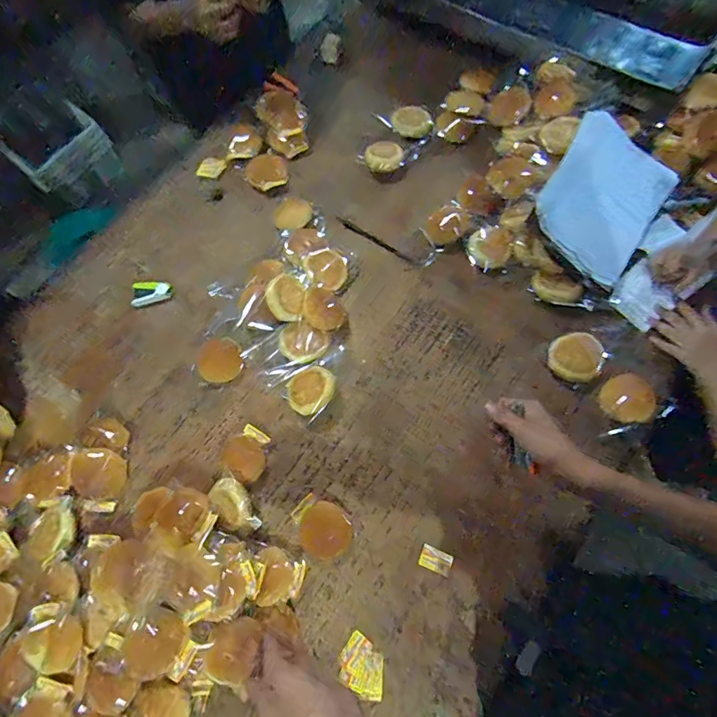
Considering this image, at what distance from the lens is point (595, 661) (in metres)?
0.68

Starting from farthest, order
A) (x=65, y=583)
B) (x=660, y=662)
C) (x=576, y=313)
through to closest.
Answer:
(x=576, y=313) → (x=65, y=583) → (x=660, y=662)

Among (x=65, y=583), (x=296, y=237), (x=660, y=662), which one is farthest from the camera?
(x=296, y=237)

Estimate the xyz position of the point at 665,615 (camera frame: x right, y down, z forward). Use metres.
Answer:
(0.466, 0.390, 0.664)

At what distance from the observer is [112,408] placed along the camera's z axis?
2.860 feet

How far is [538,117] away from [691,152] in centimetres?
33.5

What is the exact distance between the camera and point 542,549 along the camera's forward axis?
0.75 metres

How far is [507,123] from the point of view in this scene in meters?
1.03

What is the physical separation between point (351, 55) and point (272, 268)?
0.50m

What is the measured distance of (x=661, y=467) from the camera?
809 mm

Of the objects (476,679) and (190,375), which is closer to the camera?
(476,679)

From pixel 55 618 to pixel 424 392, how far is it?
72.5cm

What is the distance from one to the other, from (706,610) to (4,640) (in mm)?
1135

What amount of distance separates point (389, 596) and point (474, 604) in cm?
14.5

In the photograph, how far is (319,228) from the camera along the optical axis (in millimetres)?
965

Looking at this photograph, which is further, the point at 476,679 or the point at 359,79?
the point at 359,79

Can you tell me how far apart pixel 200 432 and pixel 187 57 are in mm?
849

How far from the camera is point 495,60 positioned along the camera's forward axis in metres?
0.97

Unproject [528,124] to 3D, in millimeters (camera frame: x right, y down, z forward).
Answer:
(394, -541, 1012)

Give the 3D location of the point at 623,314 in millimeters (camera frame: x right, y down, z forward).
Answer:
(528, -87, 870)

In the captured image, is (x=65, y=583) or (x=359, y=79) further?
(x=359, y=79)

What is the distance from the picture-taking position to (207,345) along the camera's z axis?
0.90 m

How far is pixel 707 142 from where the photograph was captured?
943mm
